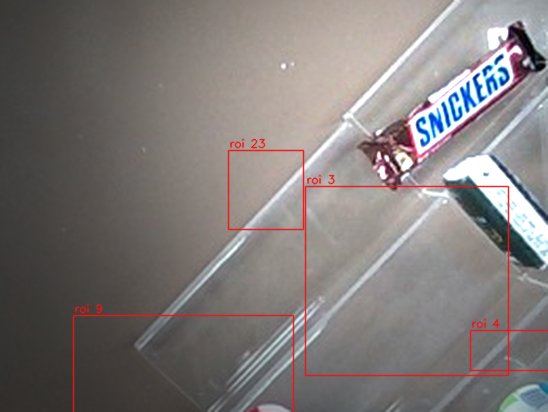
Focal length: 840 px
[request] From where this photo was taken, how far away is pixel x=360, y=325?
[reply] About 608 millimeters
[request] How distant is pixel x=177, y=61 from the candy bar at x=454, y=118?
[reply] About 209 millimeters
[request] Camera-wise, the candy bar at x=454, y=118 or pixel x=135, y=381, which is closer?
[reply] The candy bar at x=454, y=118
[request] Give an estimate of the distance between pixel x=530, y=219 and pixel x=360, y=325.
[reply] About 191 millimeters
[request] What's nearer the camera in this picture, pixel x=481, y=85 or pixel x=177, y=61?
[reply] Pixel x=481, y=85
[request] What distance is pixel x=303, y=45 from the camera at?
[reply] About 620 millimeters
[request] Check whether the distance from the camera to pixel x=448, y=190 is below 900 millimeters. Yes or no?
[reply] Yes
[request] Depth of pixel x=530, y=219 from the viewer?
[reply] About 451 millimeters
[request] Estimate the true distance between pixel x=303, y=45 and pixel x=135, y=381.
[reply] About 276 millimeters
